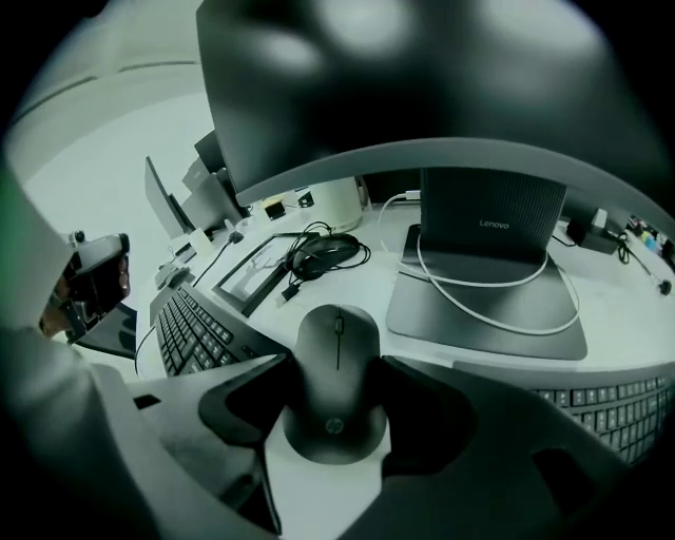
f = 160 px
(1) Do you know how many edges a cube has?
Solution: A cube has 12 edges.
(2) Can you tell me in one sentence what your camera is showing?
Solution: A dark HP mouse is between the gripper's fingers over a white desk with keyboards, a wired mouse, cables and a large screen on a Lenovo stand.
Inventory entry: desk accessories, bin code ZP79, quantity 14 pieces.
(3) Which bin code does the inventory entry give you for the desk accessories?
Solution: The bin code is ZP79.
(4) Of the point at (426, 307) and the black keyboard @ (195, 328), which lies nearer to the camera?
Solution: The point at (426, 307).
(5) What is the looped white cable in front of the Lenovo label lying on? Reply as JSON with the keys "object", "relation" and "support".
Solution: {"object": "white cable", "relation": "on", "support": "flat base of the stand"}
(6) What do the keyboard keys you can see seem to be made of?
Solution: Dark plastic
(7) The point at (443, 149) vs the point at (373, 357), which is nearer the lens?
Solution: The point at (443, 149).
(8) How far away does the dark wireless mouse @ (335, 381) sit from the point where this was shot? [meters]
Solution: 0.077 m.
